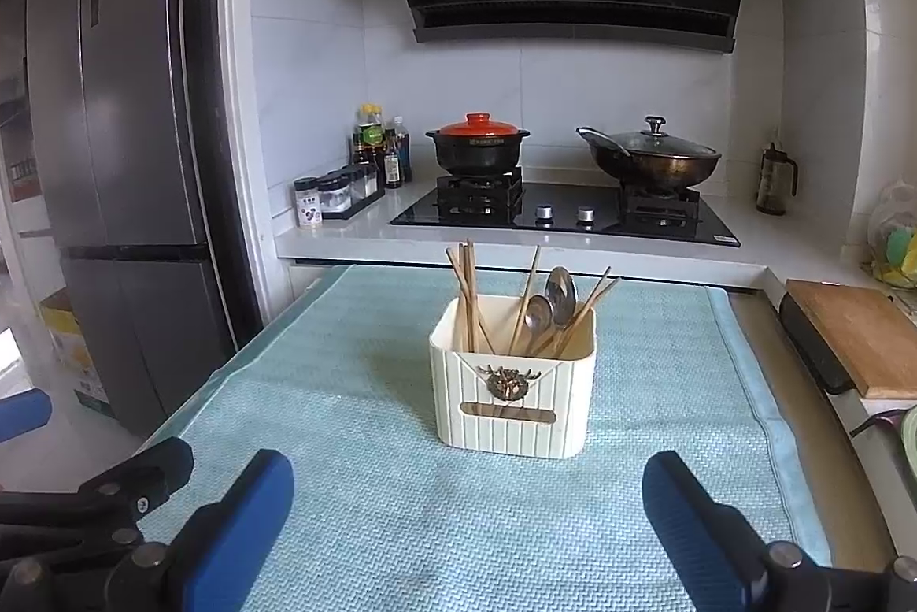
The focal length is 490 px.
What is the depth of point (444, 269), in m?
0.944
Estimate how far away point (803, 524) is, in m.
0.365
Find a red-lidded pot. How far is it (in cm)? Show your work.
Position in the image: (479, 146)
Opposite edges: (434, 144), (520, 144)
Apparent size = 520 - 434 = 86 px
Physical size ≈ 20.5 cm
Depth = focal length · physical size / apparent size = 490 · 20.5 / 86 = 116.8 cm
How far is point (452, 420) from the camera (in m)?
0.500
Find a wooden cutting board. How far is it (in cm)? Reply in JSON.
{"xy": [873, 338], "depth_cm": 50.2}
